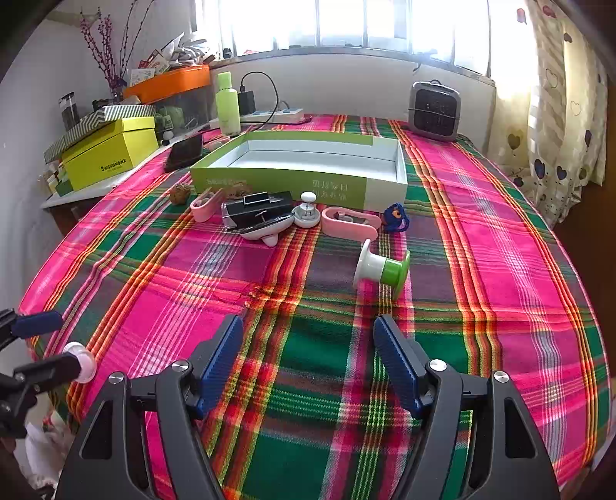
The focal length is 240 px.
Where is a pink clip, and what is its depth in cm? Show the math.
Pixel: (334, 226)
Edge pixels: (321, 219), (377, 229)
Apparent size = √((377 - 321)² + (229 - 219)²) = 57 px
Physical size ≈ 4.6 cm
Depth = focal length · physical size / apparent size = 240 · 4.6 / 57 = 19.4 cm
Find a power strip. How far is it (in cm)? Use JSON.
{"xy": [285, 115], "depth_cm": 50.0}
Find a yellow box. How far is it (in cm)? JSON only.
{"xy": [116, 148], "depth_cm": 36.7}
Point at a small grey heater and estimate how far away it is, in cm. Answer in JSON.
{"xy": [433, 103], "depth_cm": 37.4}
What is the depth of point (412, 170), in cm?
29.6
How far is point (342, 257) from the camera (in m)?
0.181
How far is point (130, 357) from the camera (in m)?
0.121
